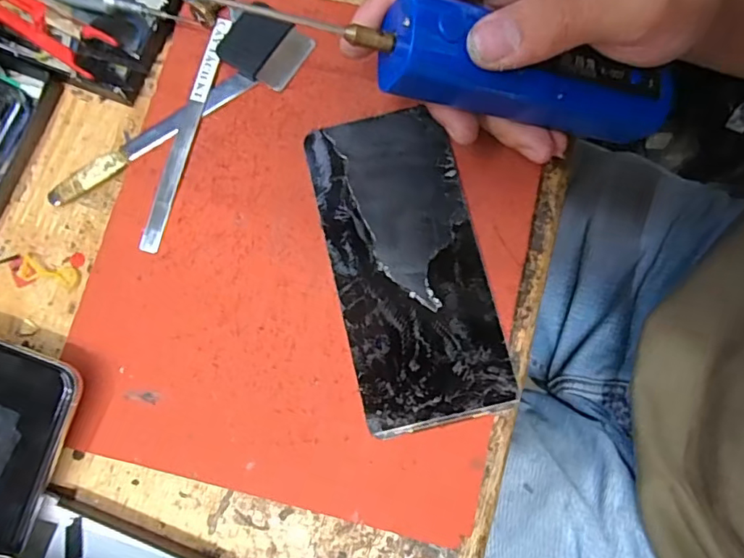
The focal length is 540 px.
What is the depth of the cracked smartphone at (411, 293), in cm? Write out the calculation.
Edges: (374, 117), (445, 423)
True size parallel to the image plane ≈ 15.1 cm
Size in pixels = sqrt((445 - 374)^2 + (423 - 117)^2) = 314 px
Distance from the camera = focal length * true size / size in pixels = 540 * 15.1 / 314 = 26.0 cm
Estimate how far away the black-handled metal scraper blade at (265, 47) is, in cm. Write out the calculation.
Edges: (232, 24), (300, 68)
True size parallel to the image plane ≈ 4.3 cm
Size in pixels = sqrt((300 - 232)^2 + (68 - 24)^2) = 81 px
Distance from the camera = focal length * true size / size in pixels = 540 * 4.3 / 81 = 28.7 cm
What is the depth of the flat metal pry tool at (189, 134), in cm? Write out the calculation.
Edges: (224, 18), (146, 253)
True size parallel to the image plane ≈ 12.6 cm
Size in pixels = sqrt((224 - 146)^2 + (253 - 18)^2) = 248 px
Distance from the camera = focal length * true size / size in pixels = 540 * 12.6 / 248 = 27.4 cm
